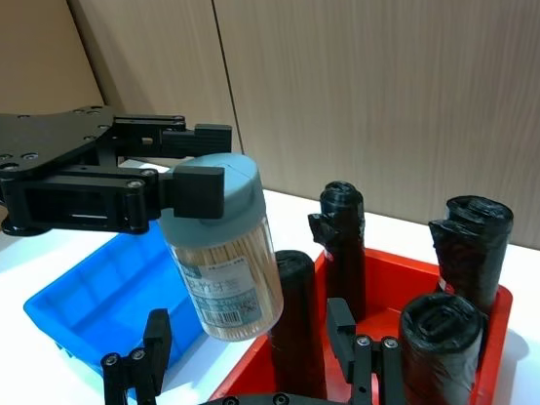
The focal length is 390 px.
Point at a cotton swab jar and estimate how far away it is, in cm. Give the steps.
Location: (226, 273)
Edge pixels: (174, 258), (271, 239)
Span in pixels = sqrt((271 - 174)^2 + (258 - 239)^2) = 99 px
Actual span ≈ 4.5 cm
Depth = focal length * actual span / span in pixels = 390 * 4.5 / 99 = 17.7 cm
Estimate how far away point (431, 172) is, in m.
0.503
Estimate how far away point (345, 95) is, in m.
0.523
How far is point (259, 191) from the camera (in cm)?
16.8
